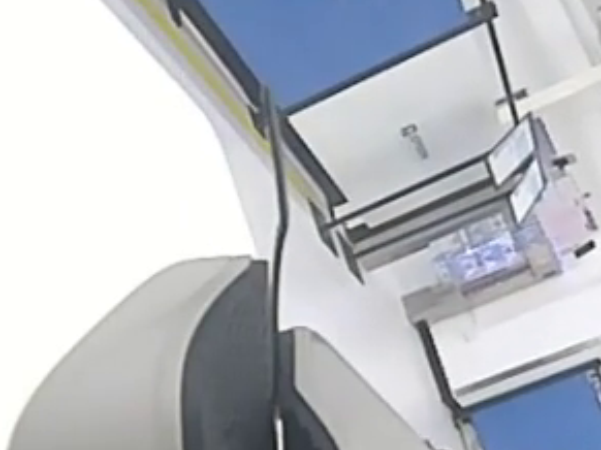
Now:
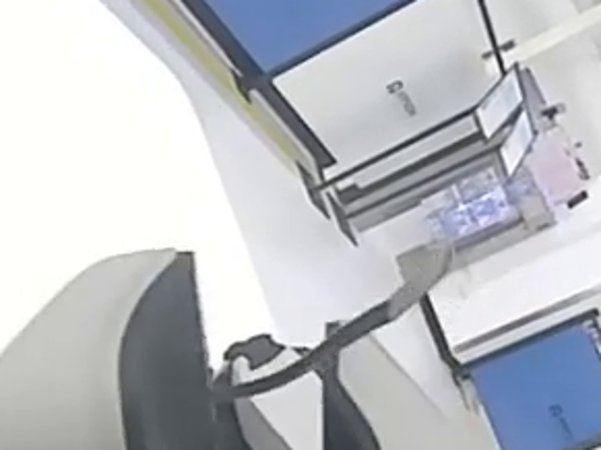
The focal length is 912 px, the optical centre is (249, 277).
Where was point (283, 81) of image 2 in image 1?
[299, 120]
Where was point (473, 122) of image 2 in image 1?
[485, 169]
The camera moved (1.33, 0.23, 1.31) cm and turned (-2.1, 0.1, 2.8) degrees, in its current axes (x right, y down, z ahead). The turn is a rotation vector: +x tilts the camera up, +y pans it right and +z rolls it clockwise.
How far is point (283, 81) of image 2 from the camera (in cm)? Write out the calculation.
In image 1: (299, 120)
Lens distortion: small
With the camera's turn undone = (299, 120) rotated by (2.1, -0.1, -2.8) degrees = (289, 83)
Parallax in x = 289 - 283 = 6 px, too small to triangulate
Depth ≈ 295.8 cm
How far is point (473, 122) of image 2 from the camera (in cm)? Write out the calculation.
In image 1: (485, 169)
Lens distortion: small
With the camera's turn undone = (485, 169) rotated by (2.1, -0.1, -2.8) degrees = (478, 124)
Parallax in x = 478 - 473 = 5 px, too small to triangulate
Depth ≈ 328.5 cm
